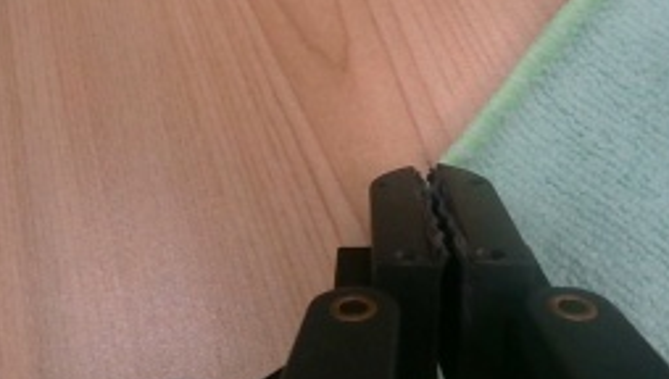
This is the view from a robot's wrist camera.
Distance of the spot at pixel (272, 203) from the lens in cm?
Answer: 12.5 centimeters
Distance of the spot at pixel (601, 246) from the lens in cm?
Answer: 10.8 centimeters
Distance of the spot at pixel (269, 77) from the lens in cm?
Answer: 13.6 centimeters
Distance of the spot at pixel (364, 211) from the lens in cm?
Answer: 12.0 centimeters
